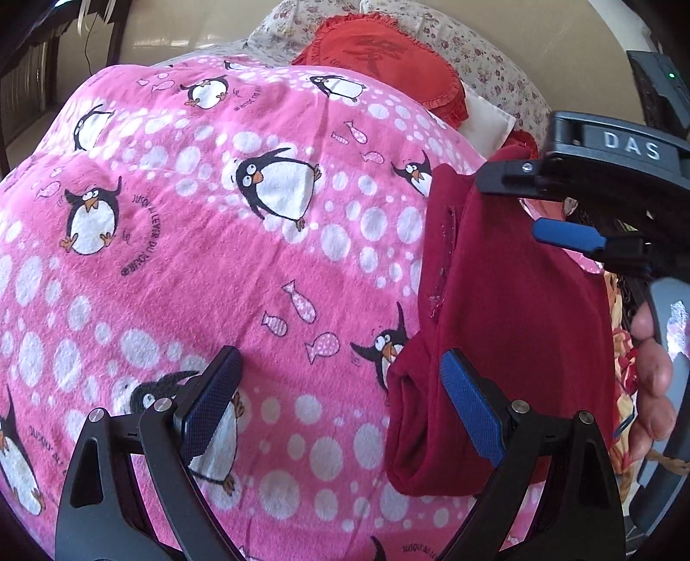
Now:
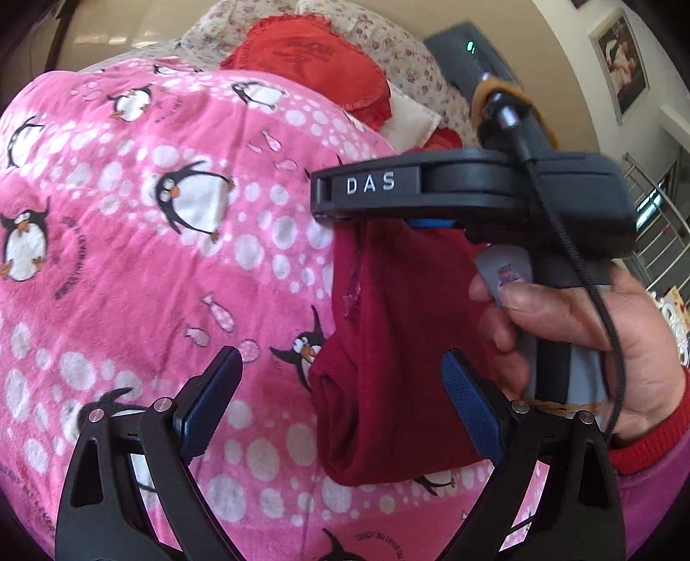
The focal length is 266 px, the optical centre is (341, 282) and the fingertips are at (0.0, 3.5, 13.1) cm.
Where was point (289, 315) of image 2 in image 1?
[373, 310]
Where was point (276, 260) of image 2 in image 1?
[363, 253]
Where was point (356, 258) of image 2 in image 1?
[447, 256]
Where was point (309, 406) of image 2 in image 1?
[383, 407]
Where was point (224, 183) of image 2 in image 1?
[310, 171]
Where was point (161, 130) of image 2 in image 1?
[242, 117]
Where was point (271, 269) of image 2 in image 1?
[358, 262]
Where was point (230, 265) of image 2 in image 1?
[316, 254]
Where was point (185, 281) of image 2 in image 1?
[266, 267]
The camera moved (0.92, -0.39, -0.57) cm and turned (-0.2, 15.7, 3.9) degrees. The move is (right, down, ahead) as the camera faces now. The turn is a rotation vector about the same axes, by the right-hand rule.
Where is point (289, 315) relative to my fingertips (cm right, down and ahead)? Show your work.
Match in image 1: (373, 310)
Lens distortion: too large to triangulate
Depth by eye ≈ 15.6 cm
Right of the camera = (x − centre x) × depth / focal length = (289 − 341) × 15.6 / 266 = -3.0 cm
Down from the camera = (y − centre y) × depth / focal length = (315 − 282) × 15.6 / 266 = 1.9 cm
From the fingertips = (right, down, depth) − fingertips = (-3.0, 1.9, 15.6) − (0.0, 3.5, 13.1) = (-3.0, -1.6, 2.5) cm
Would closing now pinch that exact spot? no
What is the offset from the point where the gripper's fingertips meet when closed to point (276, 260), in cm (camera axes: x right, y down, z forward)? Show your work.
Match in image 1: (363, 253)
Lens distortion: too large to triangulate
Depth by eye ≈ 16.0 cm
Right of the camera = (x − centre x) × depth / focal length = (276 − 341) × 16.0 / 266 = -3.9 cm
Down from the camera = (y − centre y) × depth / focal length = (260 − 282) × 16.0 / 266 = -1.3 cm
From the fingertips = (right, down, depth) − fingertips = (-3.9, -1.3, 16.0) − (0.0, 3.5, 13.1) = (-3.9, -4.8, 2.9) cm
Would closing now pinch that exact spot? no
